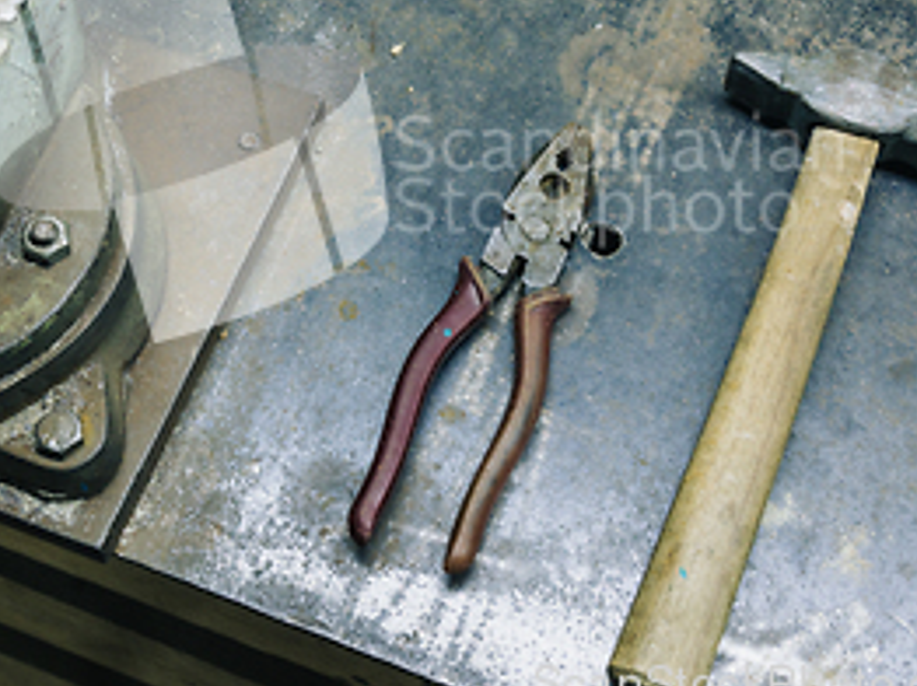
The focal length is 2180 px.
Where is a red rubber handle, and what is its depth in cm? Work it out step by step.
Pixel: (418, 393)
Edge pixels: (355, 540), (474, 267)
Apparent size = sqrt((474 - 355)**2 + (540 - 267)**2) = 298 px
Actual size ~ 11.7 cm
Depth = focal length * actual size / apparent size = 2180 * 11.7 / 298 = 85.6 cm
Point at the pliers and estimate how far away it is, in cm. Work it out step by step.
Pixel: (470, 306)
Edge pixels: (362, 544), (579, 127)
Apparent size = sqrt((579 - 362)**2 + (544 - 127)**2) = 470 px
Actual size ~ 19.0 cm
Depth = focal length * actual size / apparent size = 2180 * 19.0 / 470 = 88.1 cm
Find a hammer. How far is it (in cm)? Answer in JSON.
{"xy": [778, 344], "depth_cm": 85.3}
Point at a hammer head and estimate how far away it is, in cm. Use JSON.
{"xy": [862, 106], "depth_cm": 89.7}
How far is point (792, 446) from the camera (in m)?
0.863
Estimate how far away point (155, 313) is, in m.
0.876
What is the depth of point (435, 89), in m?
0.945
